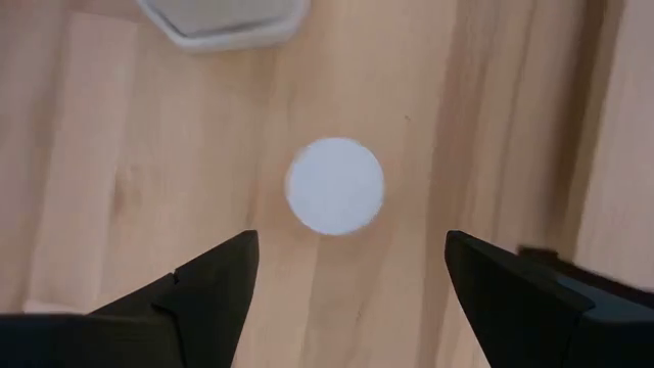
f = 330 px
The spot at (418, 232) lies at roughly 22 cm from the camera.
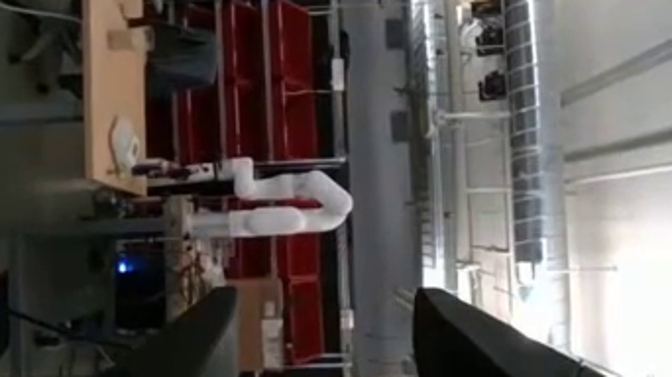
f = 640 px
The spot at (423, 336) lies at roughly 10 cm from the camera.
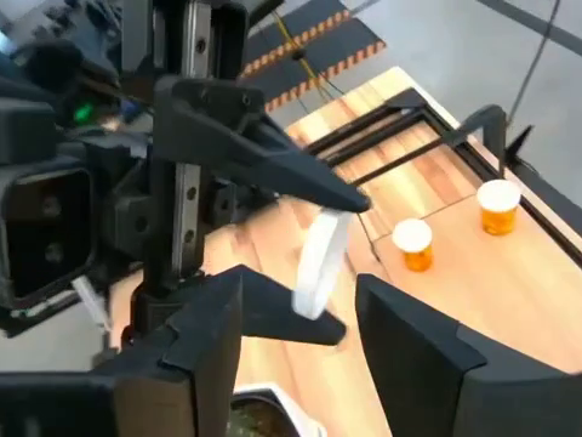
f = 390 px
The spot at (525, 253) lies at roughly 51 cm from the camera.
